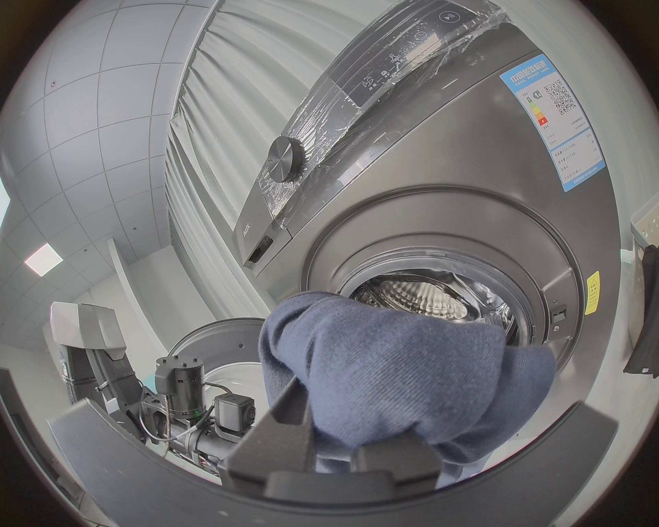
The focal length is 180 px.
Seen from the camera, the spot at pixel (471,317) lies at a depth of 17.6 inches.
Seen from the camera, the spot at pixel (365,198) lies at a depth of 7.1 inches.
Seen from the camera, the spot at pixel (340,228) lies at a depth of 9.0 inches.
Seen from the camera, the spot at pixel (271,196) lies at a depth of 9.9 inches.
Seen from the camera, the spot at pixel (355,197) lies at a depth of 7.3 inches.
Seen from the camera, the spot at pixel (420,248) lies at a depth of 7.1 inches.
